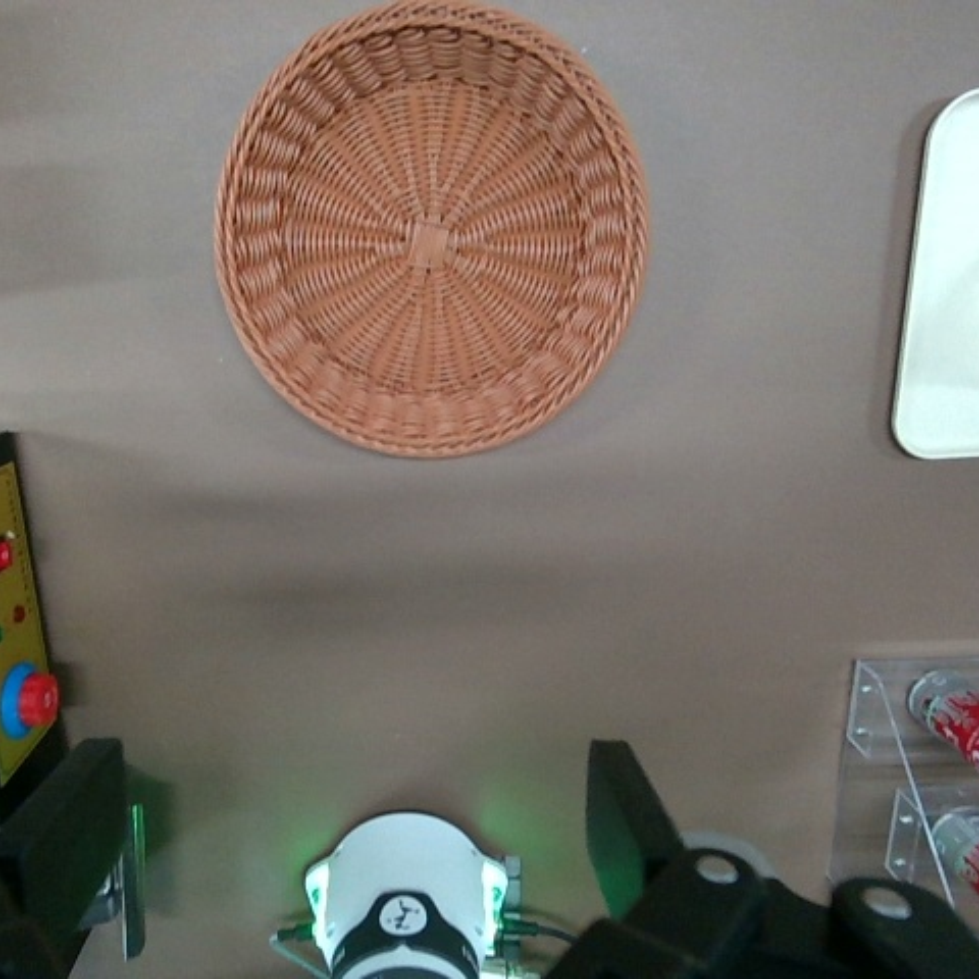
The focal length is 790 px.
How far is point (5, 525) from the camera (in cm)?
59.7
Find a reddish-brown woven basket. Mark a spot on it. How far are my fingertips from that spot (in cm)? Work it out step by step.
Where the fingertips would meet: pixel (362, 753), depth ≈ 16.3 cm
Reddish-brown woven basket: pixel (431, 209), depth ≈ 56.5 cm
Ahead = object depth − fingertip depth = 56.5 − 16.3 = 40.2 cm
Right of the fingertips ≈ 1.9 cm
Down from the fingertips ≈ -26.1 cm
Total distance = √(ahead² + right² + down²) = √(40.2² + 1.9² + (-26.1)²) = 48.0 cm
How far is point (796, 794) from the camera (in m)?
0.715
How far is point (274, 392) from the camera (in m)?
0.614
